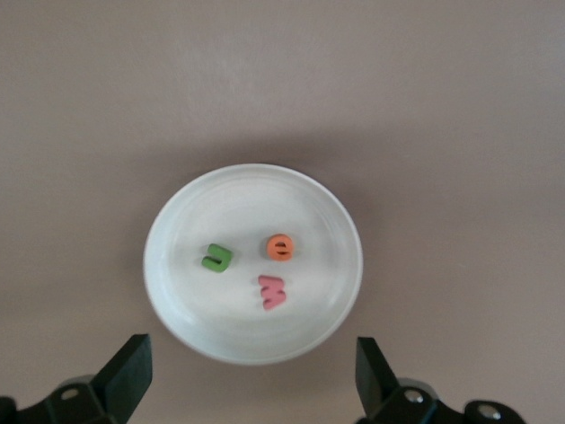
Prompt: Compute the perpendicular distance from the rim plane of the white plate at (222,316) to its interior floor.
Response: 2.2 cm

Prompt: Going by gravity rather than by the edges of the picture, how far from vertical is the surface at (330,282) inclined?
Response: 67 deg

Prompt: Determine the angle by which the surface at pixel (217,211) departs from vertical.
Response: 86 deg

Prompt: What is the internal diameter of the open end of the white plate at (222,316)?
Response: 19.0 cm

